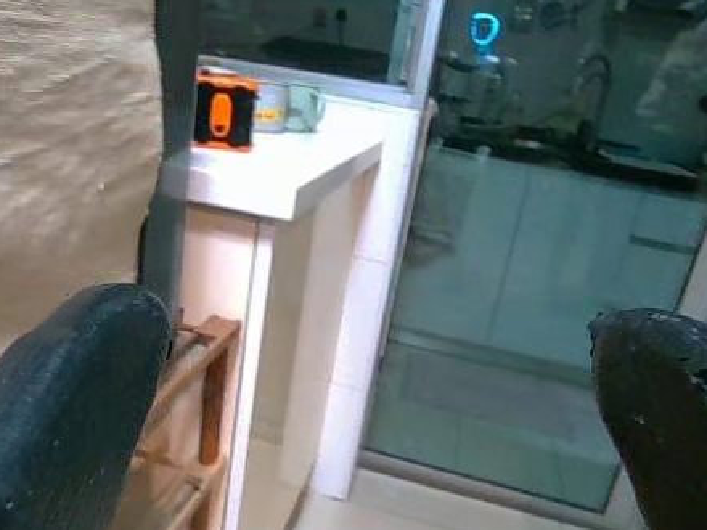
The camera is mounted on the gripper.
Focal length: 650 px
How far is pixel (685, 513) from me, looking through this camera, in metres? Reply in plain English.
From the lens, pixel (685, 513) is about 0.079 metres away.
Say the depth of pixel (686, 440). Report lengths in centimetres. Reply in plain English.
Looking through the camera, pixel (686, 440) is about 7.8 centimetres away.
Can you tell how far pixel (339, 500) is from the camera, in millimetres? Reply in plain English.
The depth of pixel (339, 500) is 1279 millimetres.
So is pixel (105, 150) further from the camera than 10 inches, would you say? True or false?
True
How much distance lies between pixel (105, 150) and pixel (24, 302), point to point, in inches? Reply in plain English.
The Euclidean distance from pixel (105, 150) to pixel (24, 302) measures 4.0 inches.
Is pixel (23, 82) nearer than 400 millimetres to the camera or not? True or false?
True
